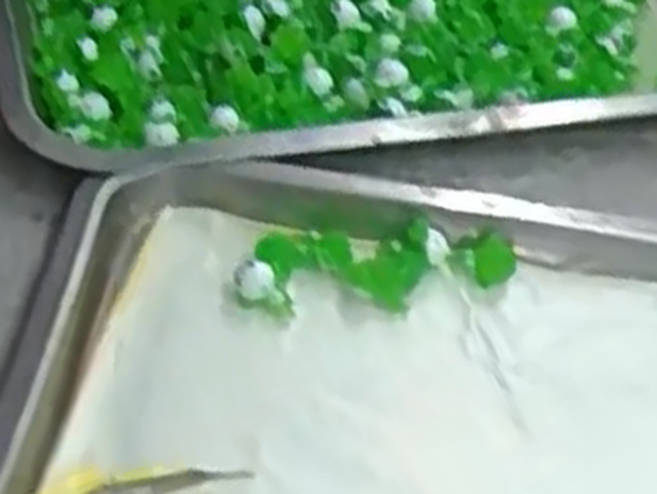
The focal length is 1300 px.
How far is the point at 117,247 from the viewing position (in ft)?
1.632

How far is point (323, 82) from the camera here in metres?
0.572

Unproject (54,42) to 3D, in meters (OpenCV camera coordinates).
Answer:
(-0.122, -0.091, 0.581)

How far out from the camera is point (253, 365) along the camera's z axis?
46.2 cm

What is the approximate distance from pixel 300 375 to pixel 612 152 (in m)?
0.191

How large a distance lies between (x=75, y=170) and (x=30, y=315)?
0.076 metres

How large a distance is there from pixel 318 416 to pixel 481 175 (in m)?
0.148

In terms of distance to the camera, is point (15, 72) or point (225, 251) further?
point (15, 72)

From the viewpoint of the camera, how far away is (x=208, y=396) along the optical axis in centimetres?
44.8

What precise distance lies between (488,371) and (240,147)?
135 mm

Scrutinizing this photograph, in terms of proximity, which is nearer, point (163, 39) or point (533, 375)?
point (533, 375)

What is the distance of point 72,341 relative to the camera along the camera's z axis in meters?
0.448

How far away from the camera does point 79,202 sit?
19.65 inches

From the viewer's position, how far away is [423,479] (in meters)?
0.436

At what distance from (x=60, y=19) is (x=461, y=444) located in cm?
27.1

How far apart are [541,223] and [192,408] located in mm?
158

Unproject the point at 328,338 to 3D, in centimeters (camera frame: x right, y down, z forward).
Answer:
(0.0, 3.3, 47.2)

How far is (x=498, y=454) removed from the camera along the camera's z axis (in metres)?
0.453

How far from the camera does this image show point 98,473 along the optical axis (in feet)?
1.374

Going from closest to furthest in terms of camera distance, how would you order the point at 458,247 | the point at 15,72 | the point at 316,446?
the point at 316,446
the point at 458,247
the point at 15,72

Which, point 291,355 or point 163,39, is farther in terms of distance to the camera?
point 163,39

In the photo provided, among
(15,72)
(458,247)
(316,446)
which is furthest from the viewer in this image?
(15,72)

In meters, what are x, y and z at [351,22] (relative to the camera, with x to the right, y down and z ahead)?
(0.010, -0.101, 0.593)
